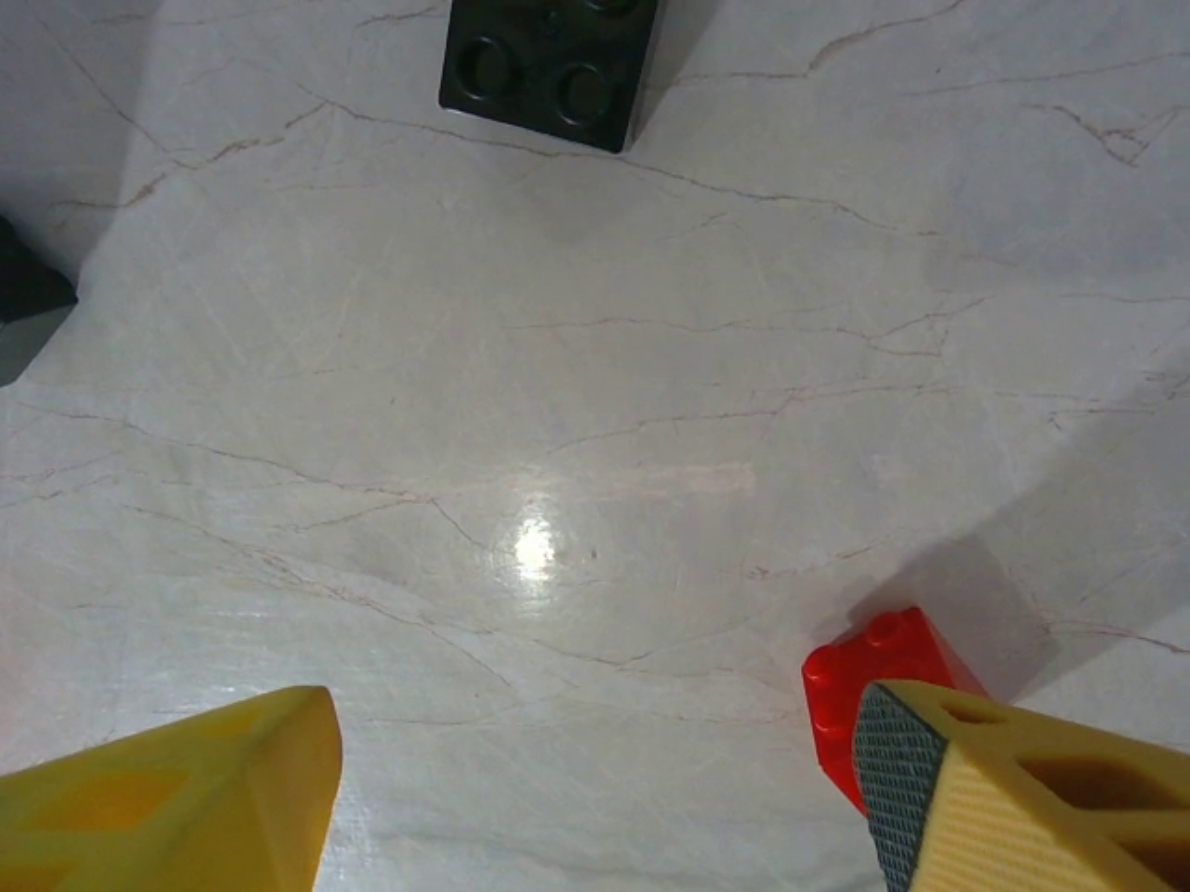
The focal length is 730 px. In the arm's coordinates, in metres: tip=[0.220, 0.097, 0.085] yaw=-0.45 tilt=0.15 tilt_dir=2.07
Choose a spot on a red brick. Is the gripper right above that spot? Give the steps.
Red brick: pixel (839, 692)
Going straight down, the gripper lands at: (636, 481)
Offset right in the image ≈ 0.046 m
Offset up in the image ≈ -0.041 m
Image right, in the arm's axes = (cos(yaw), sin(yaw)) = (cos(-0.45), sin(-0.45)) = (0.900, -0.435)
Image up, in the arm's axes = (-sin(yaw), cos(yaw)) = (0.435, 0.900)
Move = offset right * image right + offset up * image up = 0.046 * (0.900, -0.435) + (-0.041) * (0.435, 0.900) = (0.024, -0.057) m
New position = tip + move = (0.220, 0.097) + (0.024, -0.057) = (0.244, 0.040) m
Length of the move = sqrt(0.024^2 + (-0.057)^2) = 0.062 m
Lined up (within 0.02 m)? 0.062 >= 0.02, so no
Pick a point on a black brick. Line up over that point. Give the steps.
Black brick: pixel (551, 64)
Going straight down, the gripper lands at: (636, 481)
Offset right in the image ≈ -0.013 m
Offset up in the image ≈ 0.082 m
Image right, in the arm's axes = (cos(yaw), sin(yaw)) = (cos(-0.45), sin(-0.45)) = (0.900, -0.435)
Image up, in the arm's axes = (-sin(yaw), cos(yaw)) = (0.435, 0.900)
Move = offset right * image right + offset up * image up = -0.013 * (0.900, -0.435) + 0.082 * (0.435, 0.900) = (0.024, 0.079) m
New position = tip + move = (0.220, 0.097) + (0.024, 0.079) = (0.244, 0.176) m
Length of the move = sqrt(0.024^2 + 0.079^2) = 0.083 m
Already lined up (within 0.02 m)? 0.083 >= 0.02, so no
